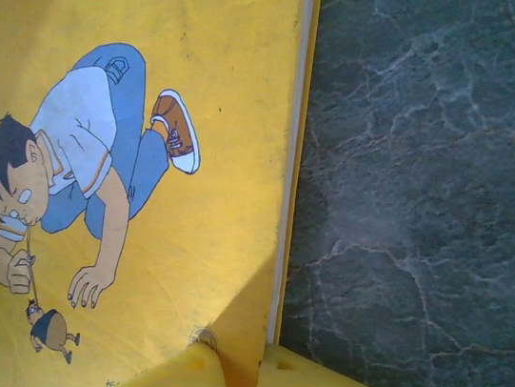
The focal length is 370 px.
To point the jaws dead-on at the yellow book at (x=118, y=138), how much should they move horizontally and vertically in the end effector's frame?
left by 3.5 cm and up by 4.9 cm
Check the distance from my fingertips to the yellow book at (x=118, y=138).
6.9 cm
